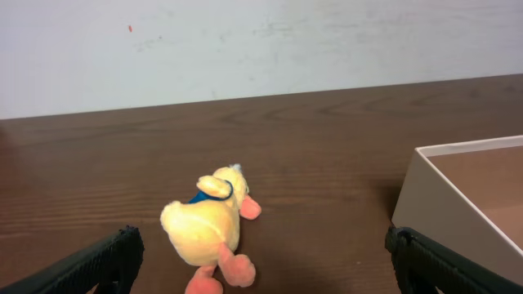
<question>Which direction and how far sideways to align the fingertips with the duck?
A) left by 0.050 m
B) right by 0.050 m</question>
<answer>A) left by 0.050 m</answer>
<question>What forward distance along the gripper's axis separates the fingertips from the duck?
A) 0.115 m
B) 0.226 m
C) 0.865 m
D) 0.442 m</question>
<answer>A) 0.115 m</answer>
